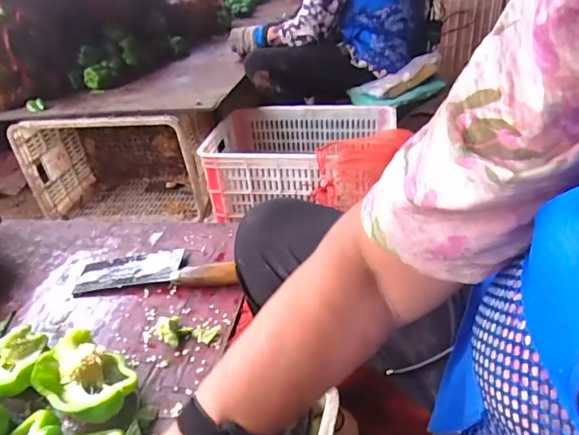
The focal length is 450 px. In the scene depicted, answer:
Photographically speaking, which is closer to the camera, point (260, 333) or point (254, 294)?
point (260, 333)

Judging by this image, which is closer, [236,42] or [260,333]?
[260,333]

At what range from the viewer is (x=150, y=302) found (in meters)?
0.611

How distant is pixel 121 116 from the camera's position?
1235 millimetres

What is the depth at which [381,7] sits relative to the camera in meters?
1.502

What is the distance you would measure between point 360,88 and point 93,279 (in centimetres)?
113.9

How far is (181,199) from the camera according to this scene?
1497 mm

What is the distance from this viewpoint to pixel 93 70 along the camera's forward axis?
142.8 centimetres

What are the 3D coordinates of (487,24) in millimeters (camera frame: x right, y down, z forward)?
(928, -904, 2091)

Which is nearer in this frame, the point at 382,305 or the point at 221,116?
the point at 382,305

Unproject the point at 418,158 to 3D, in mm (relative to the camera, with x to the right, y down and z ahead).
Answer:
(79, -36, 274)

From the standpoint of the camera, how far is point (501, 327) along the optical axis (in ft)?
0.839

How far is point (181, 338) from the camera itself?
54.6cm

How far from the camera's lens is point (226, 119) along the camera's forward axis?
1.384m

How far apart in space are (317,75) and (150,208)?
0.701 meters

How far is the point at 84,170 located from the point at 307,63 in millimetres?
862

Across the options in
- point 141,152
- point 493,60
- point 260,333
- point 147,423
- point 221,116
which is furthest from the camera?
point 141,152

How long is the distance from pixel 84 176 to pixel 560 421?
1656mm

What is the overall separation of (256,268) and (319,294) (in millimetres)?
237

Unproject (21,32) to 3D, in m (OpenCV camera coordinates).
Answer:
(-0.789, -0.544, 1.342)

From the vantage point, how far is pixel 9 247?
0.762 metres

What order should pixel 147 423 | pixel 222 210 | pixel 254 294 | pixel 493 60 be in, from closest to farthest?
pixel 493 60 < pixel 147 423 < pixel 254 294 < pixel 222 210

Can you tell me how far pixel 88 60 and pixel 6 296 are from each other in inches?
42.73
